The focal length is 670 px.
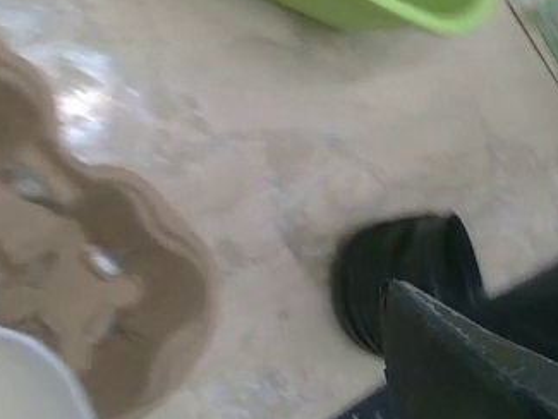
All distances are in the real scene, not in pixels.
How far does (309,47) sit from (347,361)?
7.96 inches

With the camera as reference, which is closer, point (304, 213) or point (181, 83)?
point (181, 83)

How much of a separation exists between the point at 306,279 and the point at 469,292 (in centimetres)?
10.3

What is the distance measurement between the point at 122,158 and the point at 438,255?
19.4cm

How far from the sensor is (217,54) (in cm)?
38.9

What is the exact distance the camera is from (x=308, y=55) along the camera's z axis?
0.433 m

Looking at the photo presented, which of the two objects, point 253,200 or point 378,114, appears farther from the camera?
point 378,114

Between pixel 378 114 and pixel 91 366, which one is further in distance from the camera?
pixel 378 114

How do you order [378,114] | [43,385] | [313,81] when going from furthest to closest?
[378,114] > [313,81] > [43,385]

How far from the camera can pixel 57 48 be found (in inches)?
12.88

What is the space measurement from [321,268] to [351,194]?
55mm

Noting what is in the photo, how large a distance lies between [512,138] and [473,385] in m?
0.502

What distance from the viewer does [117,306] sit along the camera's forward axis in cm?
33.5

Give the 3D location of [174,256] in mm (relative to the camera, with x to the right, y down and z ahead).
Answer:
(-50, 22, 316)

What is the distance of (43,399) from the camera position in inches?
8.59

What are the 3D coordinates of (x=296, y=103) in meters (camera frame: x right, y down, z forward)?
(0.010, -0.067, 0.423)

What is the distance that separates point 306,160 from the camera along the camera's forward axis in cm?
42.5

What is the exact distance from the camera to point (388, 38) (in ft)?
1.586

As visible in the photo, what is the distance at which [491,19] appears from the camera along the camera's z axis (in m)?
0.564

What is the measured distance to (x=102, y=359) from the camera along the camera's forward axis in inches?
12.58

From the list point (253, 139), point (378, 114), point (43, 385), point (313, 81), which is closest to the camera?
point (43, 385)

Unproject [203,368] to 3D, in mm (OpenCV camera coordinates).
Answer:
(-42, 86, 366)

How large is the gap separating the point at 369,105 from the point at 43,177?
0.253m
